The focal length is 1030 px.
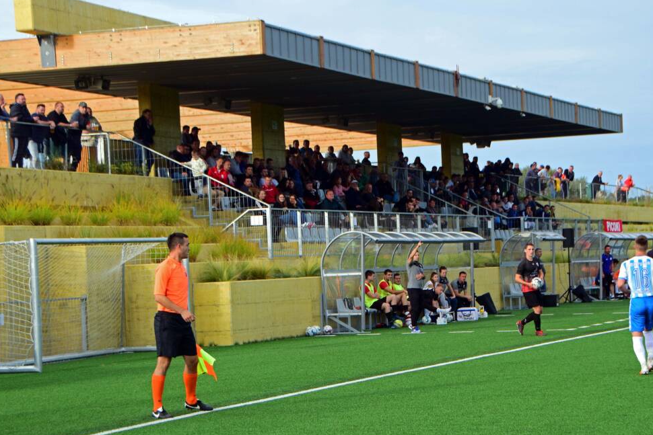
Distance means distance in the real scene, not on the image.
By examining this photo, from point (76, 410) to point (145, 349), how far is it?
834cm

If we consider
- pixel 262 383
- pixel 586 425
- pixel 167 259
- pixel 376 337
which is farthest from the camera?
pixel 376 337

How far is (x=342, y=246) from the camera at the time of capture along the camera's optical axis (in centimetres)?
2384

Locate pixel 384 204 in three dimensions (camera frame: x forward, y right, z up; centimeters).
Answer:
(3350, 189, 42)

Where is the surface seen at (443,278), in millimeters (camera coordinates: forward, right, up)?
(26185, 2967, -1556)

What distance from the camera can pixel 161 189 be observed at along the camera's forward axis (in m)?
25.9

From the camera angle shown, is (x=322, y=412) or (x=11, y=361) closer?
(x=322, y=412)

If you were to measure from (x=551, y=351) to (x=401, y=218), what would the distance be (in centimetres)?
1225

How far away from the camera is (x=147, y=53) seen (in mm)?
26344

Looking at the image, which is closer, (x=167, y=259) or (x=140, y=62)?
(x=167, y=259)

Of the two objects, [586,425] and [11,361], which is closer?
[586,425]

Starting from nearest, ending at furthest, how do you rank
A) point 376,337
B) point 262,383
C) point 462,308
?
point 262,383
point 376,337
point 462,308

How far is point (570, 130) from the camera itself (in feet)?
155

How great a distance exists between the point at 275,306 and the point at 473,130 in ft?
86.0

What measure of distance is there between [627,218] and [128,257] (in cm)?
3574

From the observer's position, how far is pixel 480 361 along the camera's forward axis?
598 inches

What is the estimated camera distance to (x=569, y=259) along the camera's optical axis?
3433 cm

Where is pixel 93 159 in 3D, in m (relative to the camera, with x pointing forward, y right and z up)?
(24.71, -5.59, 1.40)

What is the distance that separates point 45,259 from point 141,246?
2158 mm

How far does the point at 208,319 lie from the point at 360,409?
33.1 ft

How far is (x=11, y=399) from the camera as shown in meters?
13.0

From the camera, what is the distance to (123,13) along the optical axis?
3438 cm

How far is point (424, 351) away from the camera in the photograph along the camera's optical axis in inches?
676
